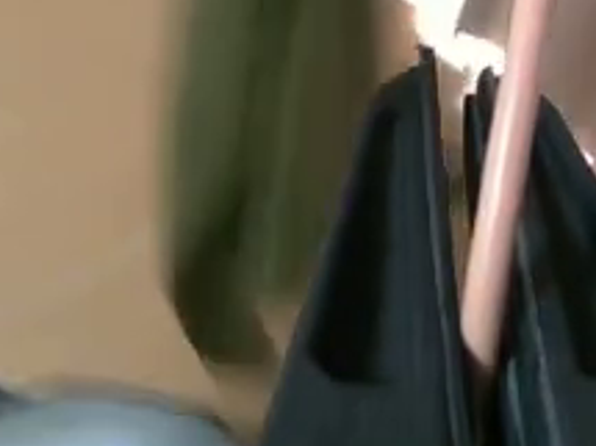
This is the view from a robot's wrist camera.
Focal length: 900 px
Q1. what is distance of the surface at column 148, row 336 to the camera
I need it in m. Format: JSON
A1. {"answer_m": 1.142}

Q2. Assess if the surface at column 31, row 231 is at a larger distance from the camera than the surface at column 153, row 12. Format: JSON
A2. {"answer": false}

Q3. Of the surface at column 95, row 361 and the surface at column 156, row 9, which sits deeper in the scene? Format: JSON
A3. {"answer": "surface at column 156, row 9"}

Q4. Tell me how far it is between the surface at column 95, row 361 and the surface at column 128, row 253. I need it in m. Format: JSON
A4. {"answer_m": 0.146}

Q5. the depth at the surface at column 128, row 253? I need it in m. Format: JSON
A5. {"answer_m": 1.200}

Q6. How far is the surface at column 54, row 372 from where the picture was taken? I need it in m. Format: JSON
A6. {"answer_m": 1.140}

